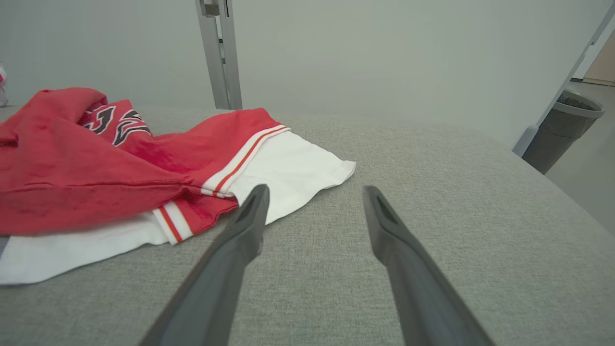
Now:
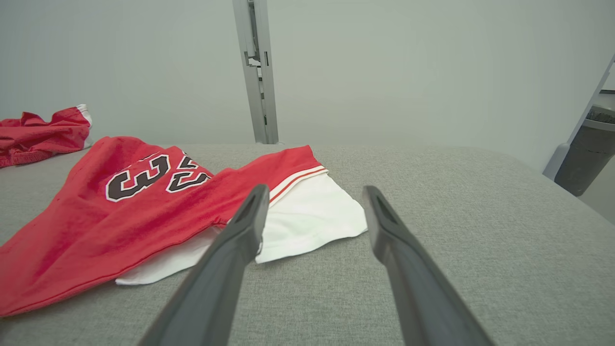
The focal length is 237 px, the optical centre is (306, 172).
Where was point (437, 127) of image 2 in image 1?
[412, 101]
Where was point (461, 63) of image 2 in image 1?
[442, 33]
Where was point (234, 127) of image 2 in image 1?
[191, 91]
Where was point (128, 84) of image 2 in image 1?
[59, 33]
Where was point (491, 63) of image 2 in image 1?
[472, 35]
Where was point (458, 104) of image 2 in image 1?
[435, 78]
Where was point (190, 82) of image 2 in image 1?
[135, 33]
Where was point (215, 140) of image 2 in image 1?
[169, 105]
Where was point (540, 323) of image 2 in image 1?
[516, 326]
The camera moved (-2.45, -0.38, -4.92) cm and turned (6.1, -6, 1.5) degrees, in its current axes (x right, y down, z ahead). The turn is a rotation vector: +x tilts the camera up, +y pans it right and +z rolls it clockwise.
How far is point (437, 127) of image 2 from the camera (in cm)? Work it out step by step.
Same point in image 1: (412, 101)
Lens distortion: small
With the camera's turn undone = (412, 101) rotated by (-6.1, 6, -1.5) degrees = (438, 122)
Parallax in y = 122 - 127 = -5 px, too small to triangulate
Estimated depth: about 72.0 cm
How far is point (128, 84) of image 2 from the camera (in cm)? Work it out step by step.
Same point in image 1: (59, 33)
Lens distortion: too large to triangulate
Estimated depth: about 67.4 cm
